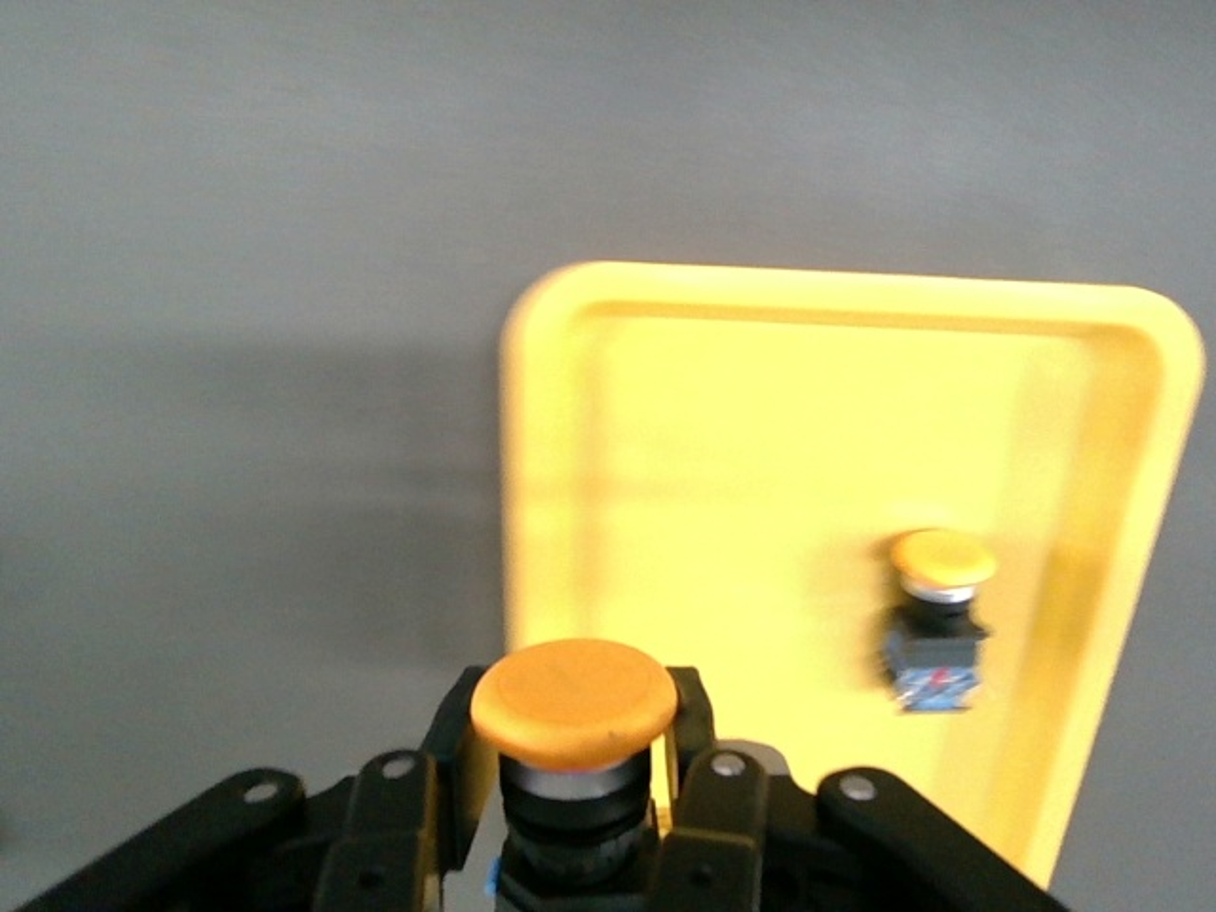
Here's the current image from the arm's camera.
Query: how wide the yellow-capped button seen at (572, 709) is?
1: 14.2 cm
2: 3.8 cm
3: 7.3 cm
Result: 2
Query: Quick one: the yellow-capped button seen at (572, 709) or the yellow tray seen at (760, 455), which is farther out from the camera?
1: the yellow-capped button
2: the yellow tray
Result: 2
